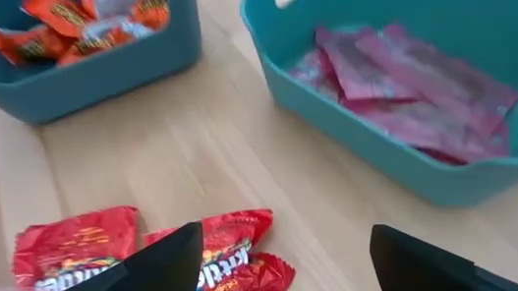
Q1. Using the camera on my hand, how far up or down is the blue-grey bin located at (39,92) from where I point? (Unit: mm)
A1. up: 32 millimeters

Q2. Using the camera on my hand, how far up or down is the orange packet located at (37,44) from where I point? (Unit: mm)
A2. up: 70 millimeters

Q3. Using the camera on my hand, how far up or down is the red shiny packet located at (71,249) from where I point? (Unit: mm)
A3. down: 62 millimeters

